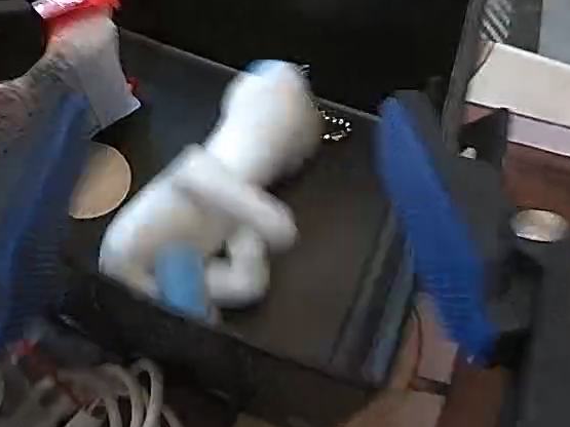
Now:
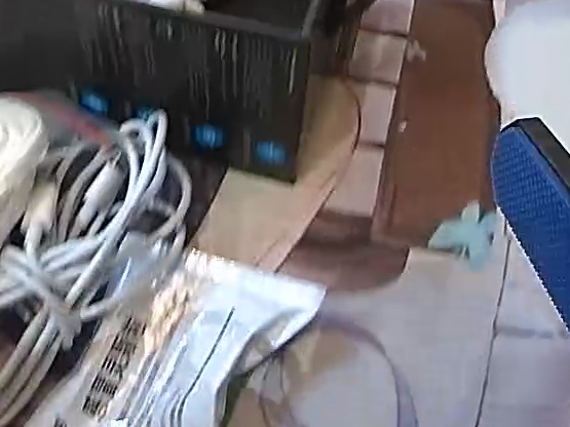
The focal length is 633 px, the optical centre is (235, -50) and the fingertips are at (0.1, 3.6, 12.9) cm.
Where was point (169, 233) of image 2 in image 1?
out of view
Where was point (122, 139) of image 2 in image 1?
[98, 381]
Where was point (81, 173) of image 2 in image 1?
[42, 423]
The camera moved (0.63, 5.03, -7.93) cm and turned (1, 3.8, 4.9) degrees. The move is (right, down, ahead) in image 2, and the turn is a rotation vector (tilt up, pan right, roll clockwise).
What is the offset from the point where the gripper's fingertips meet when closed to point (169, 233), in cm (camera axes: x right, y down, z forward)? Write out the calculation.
Match in image 1: out of view, so can't triangulate
Depth ≈ 18.7 cm
Right of the camera ≈ -2.1 cm
Down from the camera ≈ 9.0 cm
From the fingertips = (right, down, depth) - fingertips = (-2.1, 9.0, 18.7) - (0.1, 3.6, 12.9) = (-2.2, 5.4, 5.8) cm
Between the fingers? no
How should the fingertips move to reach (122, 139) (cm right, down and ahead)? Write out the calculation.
Match in image 1: (98, 381)
Lens distortion: too large to triangulate
Depth ≈ 19.3 cm
Right of the camera ≈ -3.6 cm
Down from the camera ≈ 6.0 cm
From the fingertips = (right, down, depth) - fingertips = (-3.6, 6.0, 19.3) - (0.1, 3.6, 12.9) = (-3.7, 2.4, 6.4) cm
Between the fingers? no
